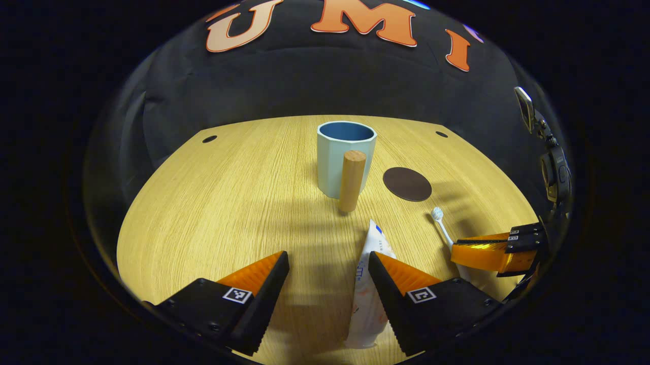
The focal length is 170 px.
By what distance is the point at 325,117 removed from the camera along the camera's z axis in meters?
0.501

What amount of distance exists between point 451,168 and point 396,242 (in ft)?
0.905

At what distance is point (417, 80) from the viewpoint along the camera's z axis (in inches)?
15.67

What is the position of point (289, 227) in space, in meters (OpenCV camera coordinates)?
(-0.044, 0.057, 0.193)

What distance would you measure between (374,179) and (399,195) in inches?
2.08

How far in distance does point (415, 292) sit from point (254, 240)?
0.179 meters

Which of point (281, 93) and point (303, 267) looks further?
point (281, 93)

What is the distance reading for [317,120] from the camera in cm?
47.4

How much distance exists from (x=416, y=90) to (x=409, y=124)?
170 mm

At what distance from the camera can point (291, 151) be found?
0.329 metres

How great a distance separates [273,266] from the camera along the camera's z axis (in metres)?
0.113

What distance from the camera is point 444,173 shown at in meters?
0.282

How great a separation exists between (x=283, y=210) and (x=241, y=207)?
64mm

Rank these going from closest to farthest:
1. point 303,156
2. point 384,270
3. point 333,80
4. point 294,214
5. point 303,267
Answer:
1. point 384,270
2. point 303,267
3. point 294,214
4. point 303,156
5. point 333,80

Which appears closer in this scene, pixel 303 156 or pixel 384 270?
pixel 384 270

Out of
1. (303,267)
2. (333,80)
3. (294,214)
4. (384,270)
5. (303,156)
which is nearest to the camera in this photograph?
(384,270)

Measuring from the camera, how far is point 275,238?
181 millimetres

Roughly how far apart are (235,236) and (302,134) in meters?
0.321

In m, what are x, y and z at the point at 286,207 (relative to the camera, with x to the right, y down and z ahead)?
(-0.053, 0.031, 0.218)

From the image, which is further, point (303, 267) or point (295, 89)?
point (295, 89)

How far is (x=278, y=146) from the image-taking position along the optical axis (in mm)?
349

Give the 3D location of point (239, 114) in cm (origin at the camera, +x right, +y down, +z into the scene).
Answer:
(-31.2, -30.2, 48.3)

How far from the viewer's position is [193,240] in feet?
0.537
